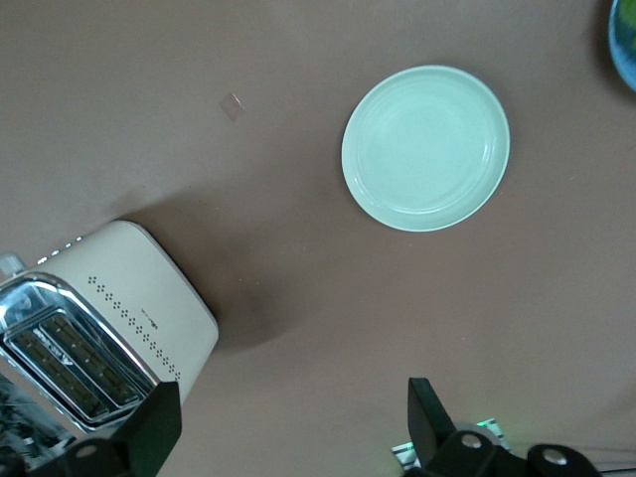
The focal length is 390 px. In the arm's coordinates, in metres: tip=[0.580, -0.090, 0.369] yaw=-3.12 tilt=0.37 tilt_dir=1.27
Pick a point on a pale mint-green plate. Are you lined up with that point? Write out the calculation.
Pale mint-green plate: pixel (427, 139)
Where the gripper would land: (346, 172)
Offset right in the image ≈ 0.100 m
Offset up in the image ≈ 0.038 m
Image right, in the arm's axes = (cos(yaw), sin(yaw)) = (cos(-3.12), sin(-3.12)) = (-1.000, -0.022)
Image up, in the arm's axes = (-sin(yaw), cos(yaw)) = (0.022, -1.000)
Move = offset right * image right + offset up * image up = 0.100 * (-1.000, -0.022) + 0.038 * (0.022, -1.000) = (-0.099, -0.040) m
Target = tip + move = (0.580, -0.090) + (-0.099, -0.040) = (0.481, -0.130) m
Distance to move = sqrt((-0.099)^2 + (-0.040)^2) = 0.107 m
Lined up (within 0.02 m)? 0.107 >= 0.02, so no
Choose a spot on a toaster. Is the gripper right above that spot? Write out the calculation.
Toaster: pixel (104, 322)
Where the gripper would land: (346, 172)
Offset right in the image ≈ -0.261 m
Offset up in the image ≈ -0.133 m
Image right, in the arm's axes = (cos(yaw), sin(yaw)) = (cos(-3.12), sin(-3.12)) = (-1.000, -0.022)
Image up, in the arm's axes = (-sin(yaw), cos(yaw)) = (0.022, -1.000)
Move = offset right * image right + offset up * image up = -0.261 * (-1.000, -0.022) + (-0.133) * (0.022, -1.000) = (0.258, 0.139) m
Target = tip + move = (0.580, -0.090) + (0.258, 0.139) = (0.838, 0.049) m
Distance to move = sqrt(0.258^2 + 0.139^2) = 0.293 m
Lined up (within 0.02 m)? 0.293 >= 0.02, so no
